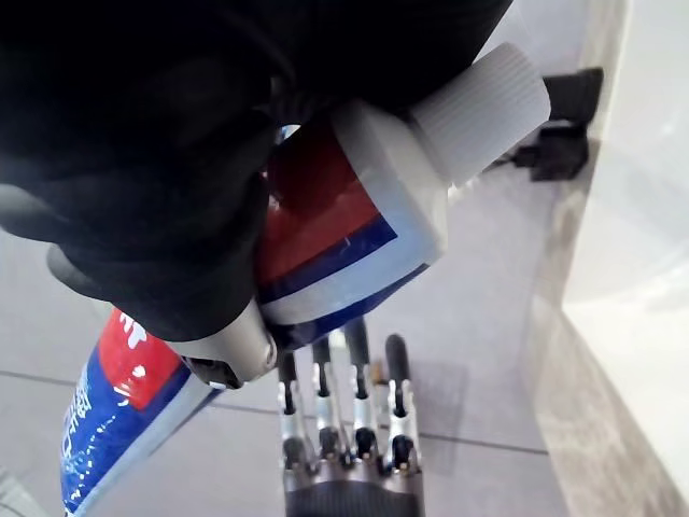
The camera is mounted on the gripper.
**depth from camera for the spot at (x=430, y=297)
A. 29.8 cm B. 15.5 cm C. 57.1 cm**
C. 57.1 cm

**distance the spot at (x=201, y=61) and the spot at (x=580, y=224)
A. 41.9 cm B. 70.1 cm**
A. 41.9 cm

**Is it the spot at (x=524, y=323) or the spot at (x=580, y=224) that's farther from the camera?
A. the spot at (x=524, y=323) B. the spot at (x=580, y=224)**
A. the spot at (x=524, y=323)

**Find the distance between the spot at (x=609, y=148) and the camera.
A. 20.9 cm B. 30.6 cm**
B. 30.6 cm

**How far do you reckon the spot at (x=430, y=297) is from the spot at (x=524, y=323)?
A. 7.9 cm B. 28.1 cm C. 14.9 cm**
C. 14.9 cm

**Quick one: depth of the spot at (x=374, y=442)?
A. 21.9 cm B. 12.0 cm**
A. 21.9 cm

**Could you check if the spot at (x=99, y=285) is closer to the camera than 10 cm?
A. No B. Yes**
B. Yes

